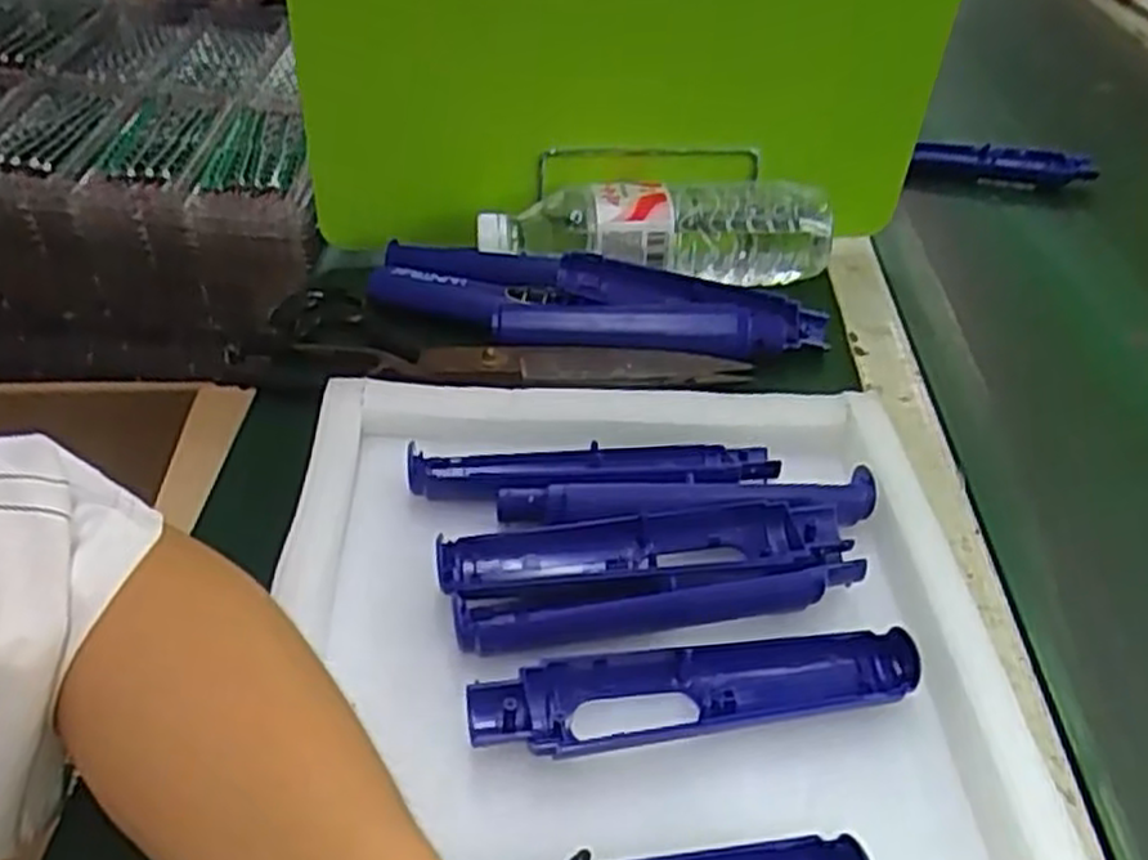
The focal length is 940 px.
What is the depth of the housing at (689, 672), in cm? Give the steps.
Endpoints: (468, 721), (918, 657)
Physical size ≈ 17.7 cm
Size in pixels = √((918 − 468)² + (721 − 657)²) = 455 px
Distance = focal length × physical size / size in pixels = 940 × 17.7 / 455 = 36.6 cm
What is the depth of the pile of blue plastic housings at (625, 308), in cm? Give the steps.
Endpoints: (370, 285), (827, 316)
Physical size ≈ 27.4 cm
Size in pixels = √((827 − 370)² + (316 − 285)²) = 458 px
Distance = focal length × physical size / size in pixels = 940 × 27.4 / 458 = 56.2 cm
